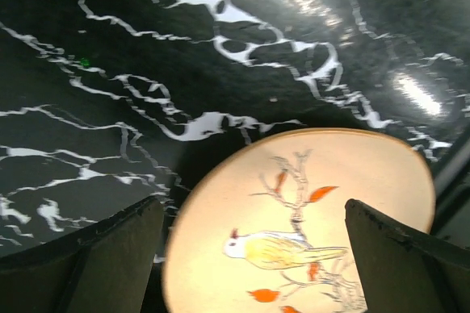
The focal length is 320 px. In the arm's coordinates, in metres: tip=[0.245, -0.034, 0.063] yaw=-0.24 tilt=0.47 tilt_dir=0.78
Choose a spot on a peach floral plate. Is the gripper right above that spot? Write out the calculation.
Peach floral plate: pixel (261, 275)
Where the gripper would land: (240, 171)
Offset right in the picture ≈ 0.017 m
Offset up in the picture ≈ -0.101 m
Picture right, in the arm's axes = (cos(yaw), sin(yaw)) = (cos(-0.24), sin(-0.24)) = (0.971, -0.238)
Picture up, in the arm's axes = (-sin(yaw), cos(yaw)) = (0.238, 0.971)
Move = offset right × picture right + offset up × picture up = 0.017 × (0.971, -0.238) + (-0.101) × (0.238, 0.971) = (-0.008, -0.102) m
Target = tip + move = (0.245, -0.034) + (-0.008, -0.102) = (0.237, -0.136) m
Length of the move = √((-0.008)² + (-0.102)²) = 0.102 m
Lined up (within 0.02 m)? 0.102 ≥ 0.02, so no
